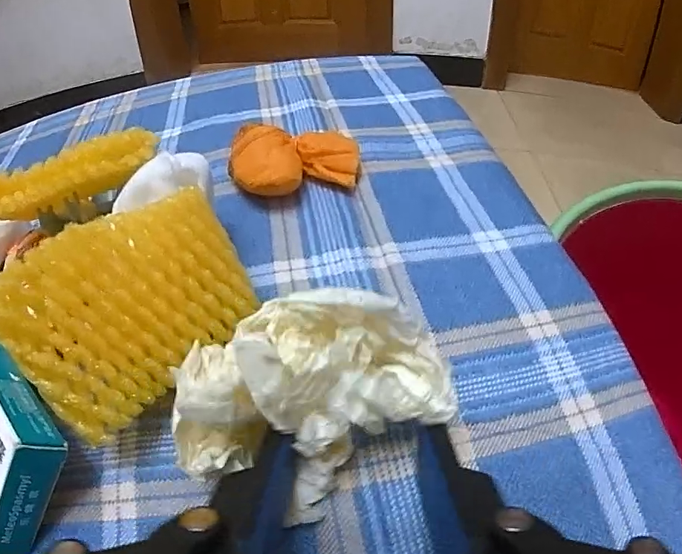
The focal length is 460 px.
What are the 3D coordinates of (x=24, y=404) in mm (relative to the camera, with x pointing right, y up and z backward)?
(-95, -35, -108)

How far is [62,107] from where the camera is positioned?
1696 mm

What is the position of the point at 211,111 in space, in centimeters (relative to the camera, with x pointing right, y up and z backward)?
(-9.0, 11.6, -29.4)

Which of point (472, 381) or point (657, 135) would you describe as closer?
point (472, 381)

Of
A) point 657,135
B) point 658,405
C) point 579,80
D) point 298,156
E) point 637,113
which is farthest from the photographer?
point 579,80

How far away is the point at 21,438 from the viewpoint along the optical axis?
0.308 ft

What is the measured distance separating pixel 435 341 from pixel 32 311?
0.418 ft

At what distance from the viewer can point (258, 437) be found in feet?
0.355

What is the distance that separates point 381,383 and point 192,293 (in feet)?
0.209

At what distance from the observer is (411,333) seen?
11.8 centimetres

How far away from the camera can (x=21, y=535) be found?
97 millimetres

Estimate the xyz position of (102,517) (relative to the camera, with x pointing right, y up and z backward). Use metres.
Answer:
(-0.075, -0.073, -0.113)

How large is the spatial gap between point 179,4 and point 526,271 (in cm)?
213.1

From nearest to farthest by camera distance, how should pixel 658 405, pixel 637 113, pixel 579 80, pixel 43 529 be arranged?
pixel 43 529 < pixel 658 405 < pixel 637 113 < pixel 579 80

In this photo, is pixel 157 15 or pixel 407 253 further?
pixel 157 15

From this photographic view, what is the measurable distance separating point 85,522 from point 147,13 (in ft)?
6.071

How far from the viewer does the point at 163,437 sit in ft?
0.436

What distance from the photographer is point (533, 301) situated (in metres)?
0.165

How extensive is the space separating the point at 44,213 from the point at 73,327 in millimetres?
77

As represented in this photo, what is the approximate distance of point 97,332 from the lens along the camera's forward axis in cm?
11.3

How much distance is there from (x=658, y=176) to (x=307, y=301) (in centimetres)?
161.3

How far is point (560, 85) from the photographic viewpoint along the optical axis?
5.648ft

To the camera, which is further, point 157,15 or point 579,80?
point 579,80
